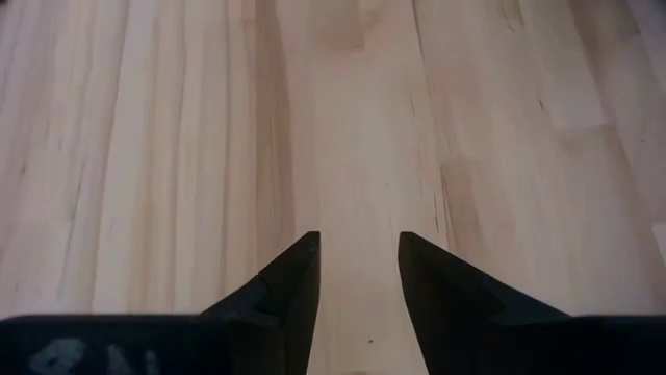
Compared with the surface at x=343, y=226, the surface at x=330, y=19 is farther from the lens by 2 inches.
